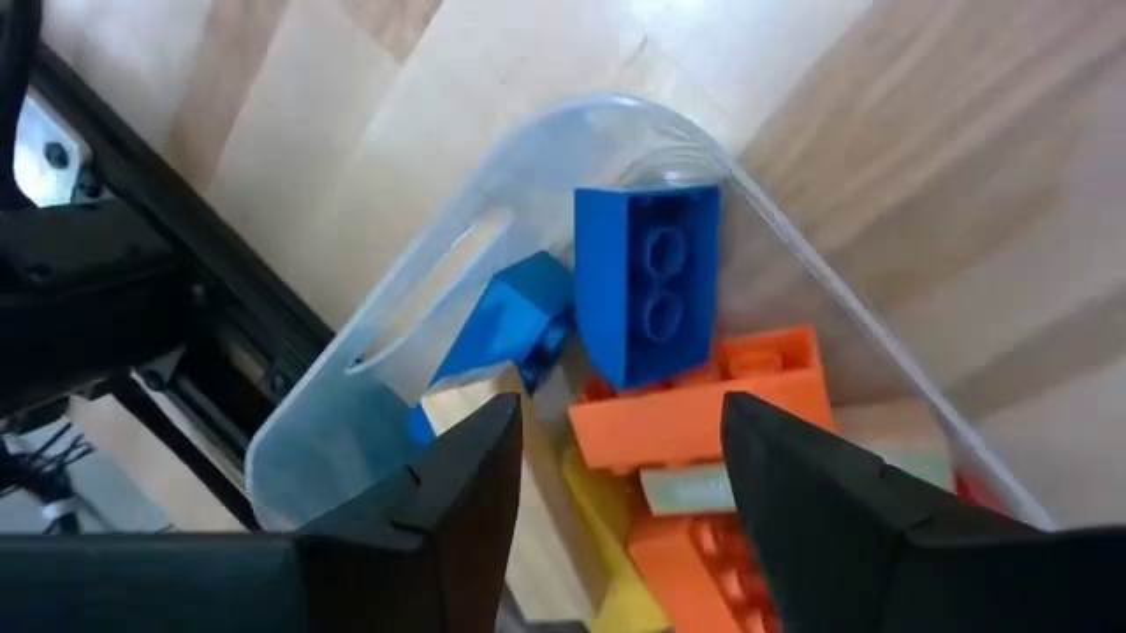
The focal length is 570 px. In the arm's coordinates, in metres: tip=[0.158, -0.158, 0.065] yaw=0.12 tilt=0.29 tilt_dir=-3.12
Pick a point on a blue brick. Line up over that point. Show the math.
Blue brick: pixel (646, 280)
Where the gripper would land: (647, 360)
Gap right in the image ≈ -0.001 m
Gap up in the image ≈ 0.019 m
Image right, in the arm's axes = (cos(yaw), sin(yaw)) = (cos(0.12), sin(0.12)) = (0.993, 0.120)
Image up, in the arm's axes = (-sin(yaw), cos(yaw)) = (-0.120, 0.993)
Move = gap right · image right + gap up · image up = -0.001 · (0.993, 0.120) + 0.019 · (-0.120, 0.993) = (-0.003, 0.019) m
Target = tip + move = (0.158, -0.158) + (-0.003, 0.019) = (0.155, -0.139) m
Length of the move = √((-0.003)² + 0.019²) = 0.019 m
Lined up before the move (within 0.02 m)? 0.019 < 0.02, so yes
